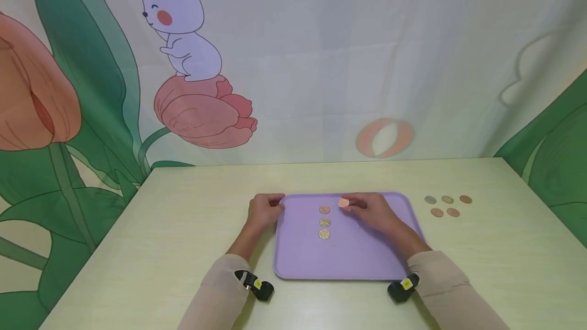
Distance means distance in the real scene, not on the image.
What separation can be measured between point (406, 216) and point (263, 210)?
0.31 metres

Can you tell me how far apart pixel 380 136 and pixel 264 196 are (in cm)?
34.0

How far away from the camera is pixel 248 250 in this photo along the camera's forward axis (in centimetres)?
43.3

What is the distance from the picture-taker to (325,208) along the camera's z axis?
0.56 m

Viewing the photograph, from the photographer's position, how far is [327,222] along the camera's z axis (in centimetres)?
52.9

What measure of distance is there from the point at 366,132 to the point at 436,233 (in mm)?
295

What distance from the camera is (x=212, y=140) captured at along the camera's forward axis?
0.64m

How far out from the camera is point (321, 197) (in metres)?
0.58

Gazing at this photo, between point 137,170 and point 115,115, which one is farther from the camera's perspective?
point 137,170

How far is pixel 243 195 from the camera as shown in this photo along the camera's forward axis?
0.63m

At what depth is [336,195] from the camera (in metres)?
0.59

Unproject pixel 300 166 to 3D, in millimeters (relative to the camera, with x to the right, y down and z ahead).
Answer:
(19, 4, 632)

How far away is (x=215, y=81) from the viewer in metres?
0.50

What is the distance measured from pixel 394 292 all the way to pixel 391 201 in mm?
220

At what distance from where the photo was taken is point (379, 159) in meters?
0.66

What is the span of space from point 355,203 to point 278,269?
0.724 ft

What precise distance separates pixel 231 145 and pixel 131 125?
25.9cm

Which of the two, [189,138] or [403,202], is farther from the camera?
[189,138]

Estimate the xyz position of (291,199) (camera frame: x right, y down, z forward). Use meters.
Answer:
(-0.006, 0.092, 0.584)

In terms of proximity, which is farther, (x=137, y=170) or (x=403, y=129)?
(x=137, y=170)

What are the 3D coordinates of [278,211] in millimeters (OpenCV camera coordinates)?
(-33, 110, 513)
